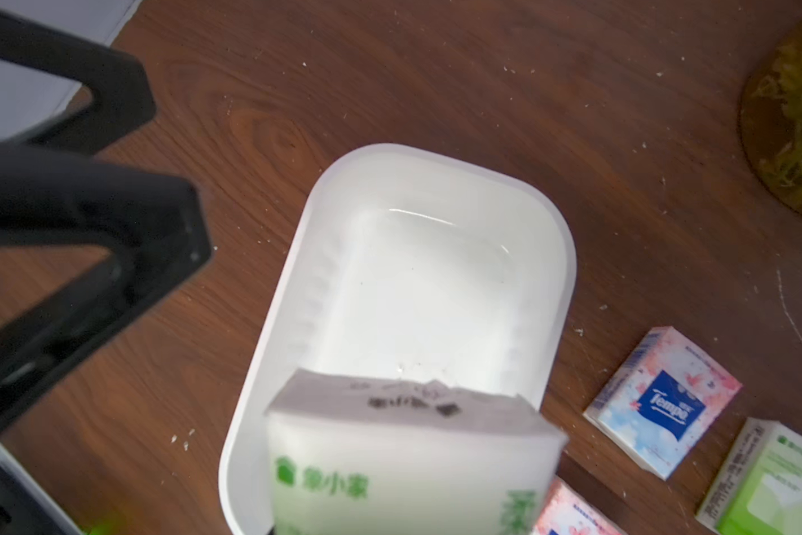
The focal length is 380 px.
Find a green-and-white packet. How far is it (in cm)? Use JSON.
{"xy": [404, 479], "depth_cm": 6.7}
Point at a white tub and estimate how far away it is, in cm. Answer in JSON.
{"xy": [421, 279], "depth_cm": 29.0}
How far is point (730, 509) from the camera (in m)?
0.23
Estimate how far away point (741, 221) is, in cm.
27.4
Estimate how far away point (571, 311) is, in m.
0.28
